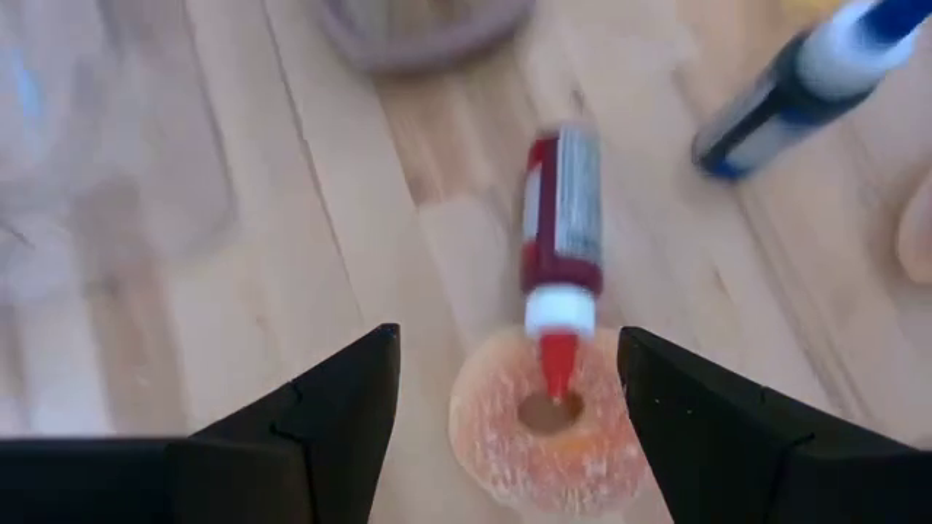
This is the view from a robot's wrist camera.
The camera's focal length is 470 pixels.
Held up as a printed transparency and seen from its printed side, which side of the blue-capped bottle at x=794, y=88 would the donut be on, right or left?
Left.
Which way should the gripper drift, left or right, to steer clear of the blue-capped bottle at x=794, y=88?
Left.
